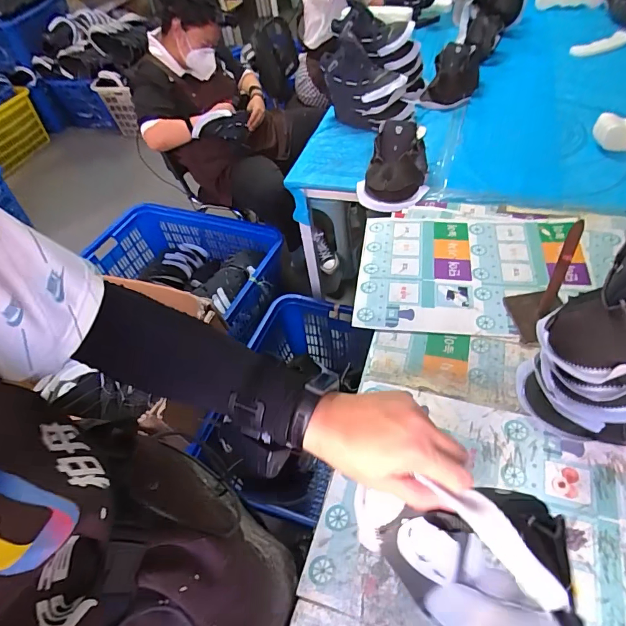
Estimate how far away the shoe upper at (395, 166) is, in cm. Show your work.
Edge pixels: (391, 120), (391, 212)
True span: about 26.2 cm
Apparent span = 212 - 120 = 92 px
Focal length: about 410 px
Depth = focal length * true span / apparent span = 410 * 26.2 / 92 = 116.8 cm
